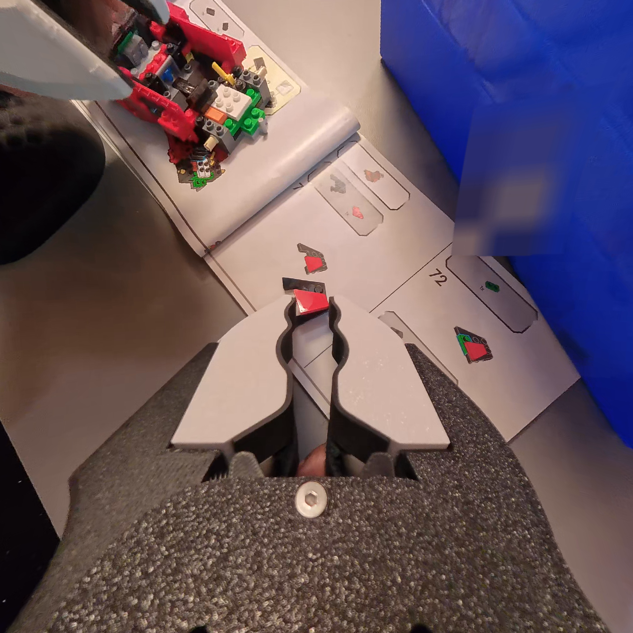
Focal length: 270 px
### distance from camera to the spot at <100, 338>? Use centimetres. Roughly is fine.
about 17 centimetres

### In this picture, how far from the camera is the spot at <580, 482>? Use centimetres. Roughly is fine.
about 13 centimetres

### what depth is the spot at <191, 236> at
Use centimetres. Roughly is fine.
about 16 centimetres

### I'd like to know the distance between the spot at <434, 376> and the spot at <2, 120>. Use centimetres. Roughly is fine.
about 31 centimetres

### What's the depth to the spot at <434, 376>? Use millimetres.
about 82 millimetres

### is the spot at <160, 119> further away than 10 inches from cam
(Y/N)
N

